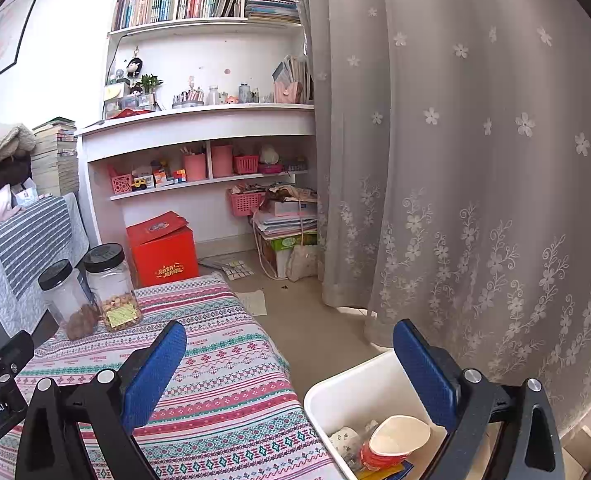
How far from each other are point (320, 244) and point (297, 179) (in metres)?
0.52

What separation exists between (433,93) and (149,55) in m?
1.27

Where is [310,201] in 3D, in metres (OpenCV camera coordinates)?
(0.064, -0.163, 1.071)

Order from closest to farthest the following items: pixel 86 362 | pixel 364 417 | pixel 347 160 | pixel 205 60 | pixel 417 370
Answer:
1. pixel 417 370
2. pixel 86 362
3. pixel 364 417
4. pixel 347 160
5. pixel 205 60

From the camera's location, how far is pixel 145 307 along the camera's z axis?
0.50 m

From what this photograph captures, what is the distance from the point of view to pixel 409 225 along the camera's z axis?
0.55 m

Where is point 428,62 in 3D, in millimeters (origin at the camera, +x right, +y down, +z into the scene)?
(288, -389, 395)

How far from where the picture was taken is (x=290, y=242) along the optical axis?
42.23 inches

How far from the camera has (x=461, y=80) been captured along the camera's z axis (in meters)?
0.37

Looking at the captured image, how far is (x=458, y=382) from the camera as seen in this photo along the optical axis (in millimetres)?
60

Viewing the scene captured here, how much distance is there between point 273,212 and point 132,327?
0.72 meters

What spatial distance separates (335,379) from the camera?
350mm

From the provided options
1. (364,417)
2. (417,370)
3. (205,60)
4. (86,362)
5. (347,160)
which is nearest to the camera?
(417,370)

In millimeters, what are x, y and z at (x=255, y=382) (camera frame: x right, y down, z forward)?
(-61, 217, 344)

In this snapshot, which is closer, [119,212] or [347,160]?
[347,160]

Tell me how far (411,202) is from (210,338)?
51.0 cm

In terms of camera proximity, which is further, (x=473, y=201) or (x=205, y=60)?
(x=205, y=60)

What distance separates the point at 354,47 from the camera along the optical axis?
576mm

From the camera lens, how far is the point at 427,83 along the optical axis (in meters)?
0.42

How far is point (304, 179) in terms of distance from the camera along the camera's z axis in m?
1.30

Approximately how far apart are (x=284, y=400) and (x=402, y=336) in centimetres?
29.7

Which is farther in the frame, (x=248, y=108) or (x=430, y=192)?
(x=248, y=108)

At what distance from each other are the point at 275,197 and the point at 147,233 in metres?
0.56
